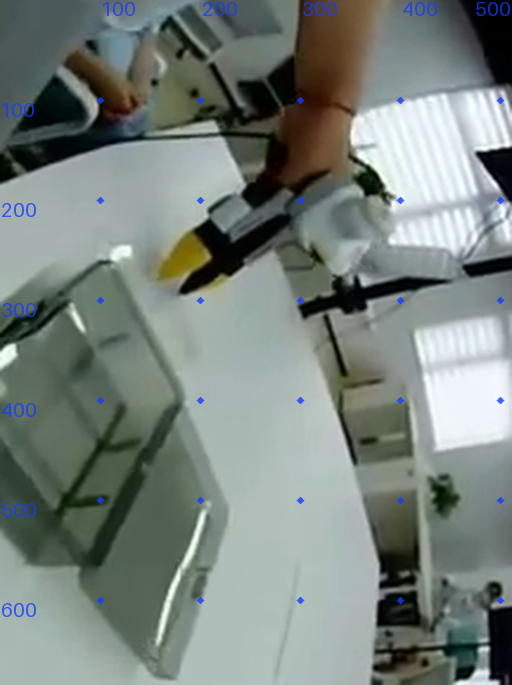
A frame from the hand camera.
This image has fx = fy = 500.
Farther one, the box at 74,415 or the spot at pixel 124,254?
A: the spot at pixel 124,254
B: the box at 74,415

A

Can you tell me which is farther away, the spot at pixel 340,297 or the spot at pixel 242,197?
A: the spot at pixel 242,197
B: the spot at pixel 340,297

B

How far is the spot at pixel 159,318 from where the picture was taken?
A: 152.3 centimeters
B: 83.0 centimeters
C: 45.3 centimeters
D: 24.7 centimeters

C

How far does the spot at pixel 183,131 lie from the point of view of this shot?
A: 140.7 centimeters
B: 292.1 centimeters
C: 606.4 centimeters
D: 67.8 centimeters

D

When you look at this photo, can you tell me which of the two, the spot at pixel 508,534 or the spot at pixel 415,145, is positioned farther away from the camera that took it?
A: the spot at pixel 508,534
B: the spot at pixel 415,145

A

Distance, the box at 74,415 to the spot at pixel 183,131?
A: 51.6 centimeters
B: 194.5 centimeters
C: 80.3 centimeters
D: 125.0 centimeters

A

